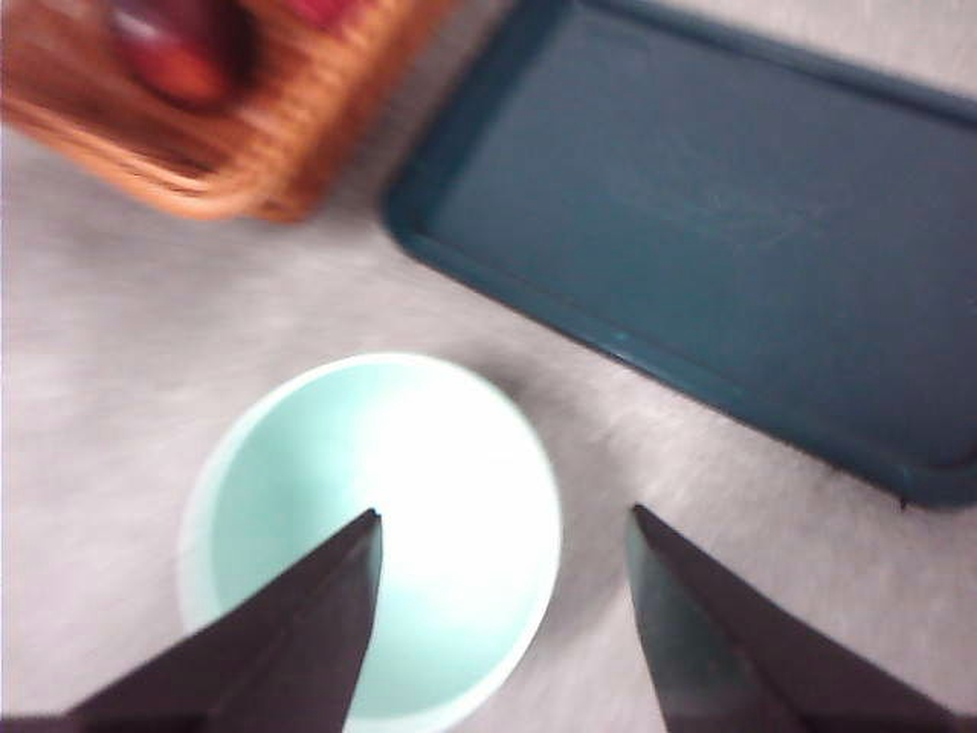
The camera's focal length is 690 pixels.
Suppose a camera move to centre the basket near (229, 138) is too small. Which side of centre will the basket near (229, 138) still be on, left or right? -> Left
Should a rope on the basket near (229, 138) be pulled leftwards to centre it in the frame? -> No
